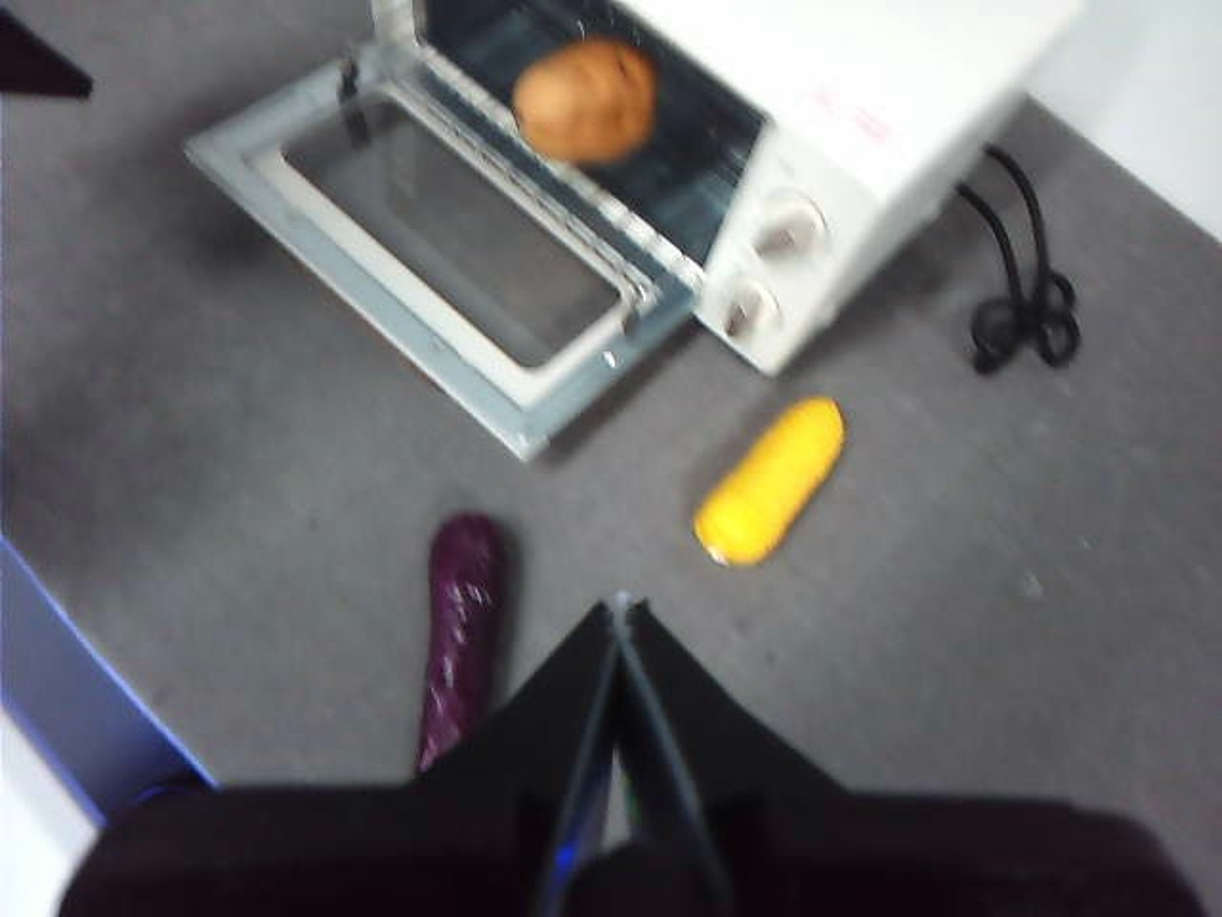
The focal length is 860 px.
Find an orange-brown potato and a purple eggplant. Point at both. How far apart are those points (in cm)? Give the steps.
Orange-brown potato: at (583, 100), depth ≈ 46.9 cm
Purple eggplant: at (468, 549), depth ≈ 46.4 cm
Gap in the image plane ≈ 25.1 cm
Depth gap = 46.9 − 46.4 = 0.5 cm
Total distance = √(gap in the image plane² + depth gap²) = √(25.1² + 0.5²) = 25.1 cm
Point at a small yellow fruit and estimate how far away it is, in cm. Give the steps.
Location: (757, 501)
Opposite edges: (744, 457), (804, 504)
Span in the image = √((804 − 744)² + (504 − 457)²) = 76 px
Actual span ≈ 4.6 cm
Depth = focal length × actual span / span in the image = 860 × 4.6 / 76 = 52.1 cm
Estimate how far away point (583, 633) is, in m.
0.115
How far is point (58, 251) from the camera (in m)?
0.540
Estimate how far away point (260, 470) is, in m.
0.504
